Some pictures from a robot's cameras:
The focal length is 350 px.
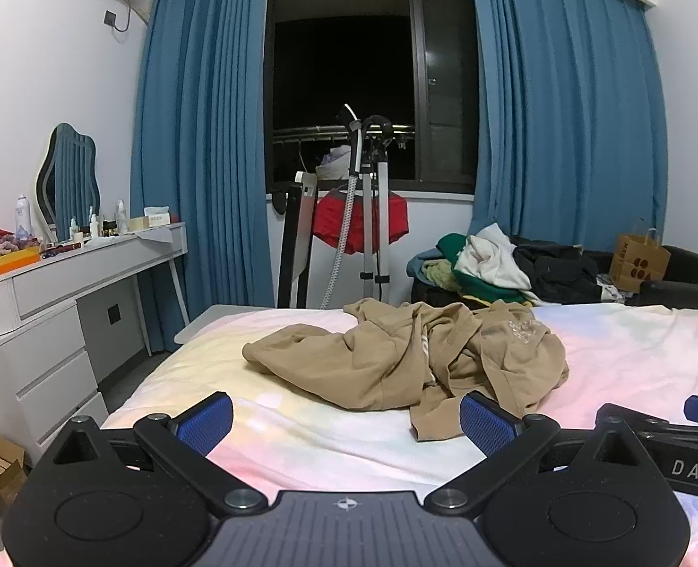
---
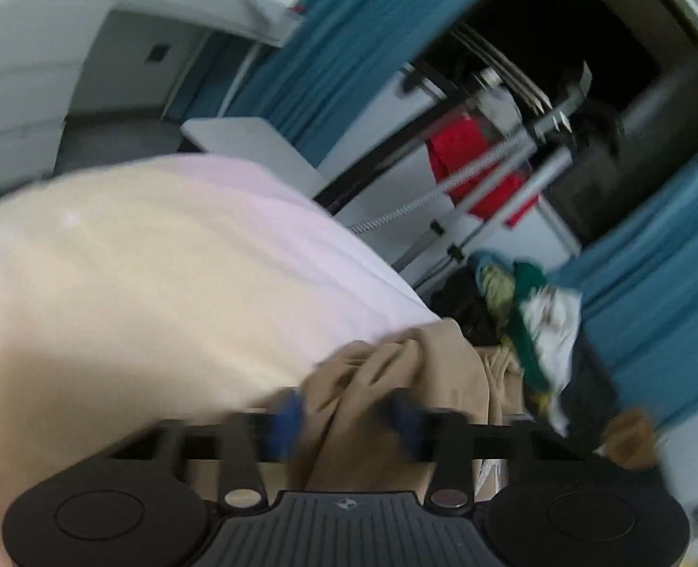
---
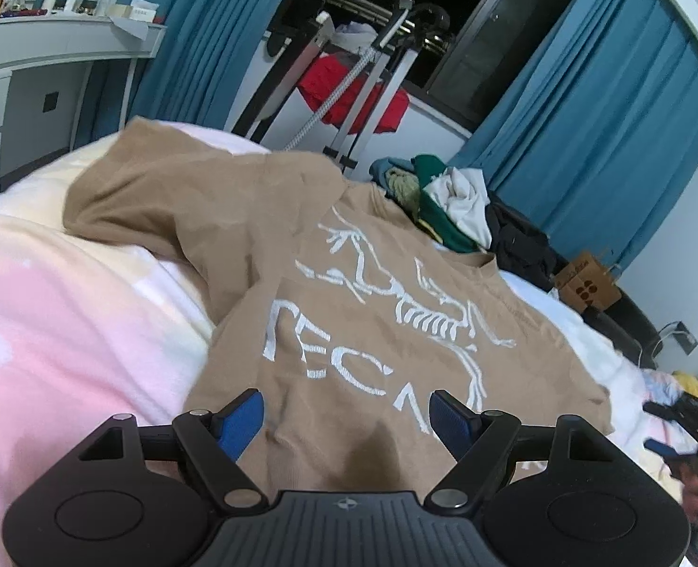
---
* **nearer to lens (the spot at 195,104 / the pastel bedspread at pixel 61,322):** The pastel bedspread at pixel 61,322
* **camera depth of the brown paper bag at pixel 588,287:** 1.6 meters
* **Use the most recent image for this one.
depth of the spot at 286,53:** 0.7 meters
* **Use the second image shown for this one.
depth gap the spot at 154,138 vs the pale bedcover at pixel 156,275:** 1.1 meters
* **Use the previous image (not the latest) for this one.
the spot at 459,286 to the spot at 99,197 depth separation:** 1.0 meters
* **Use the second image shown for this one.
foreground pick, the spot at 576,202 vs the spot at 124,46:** The spot at 124,46
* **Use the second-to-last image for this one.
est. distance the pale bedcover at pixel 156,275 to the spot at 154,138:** 1.5 meters
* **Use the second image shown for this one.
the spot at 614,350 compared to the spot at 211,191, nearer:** The spot at 211,191
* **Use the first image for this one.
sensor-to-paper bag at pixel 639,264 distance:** 1.4 meters
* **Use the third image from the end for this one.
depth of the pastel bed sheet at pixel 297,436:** 0.3 meters
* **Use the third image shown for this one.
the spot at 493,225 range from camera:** 1.2 meters
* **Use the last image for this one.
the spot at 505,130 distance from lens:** 1.4 meters
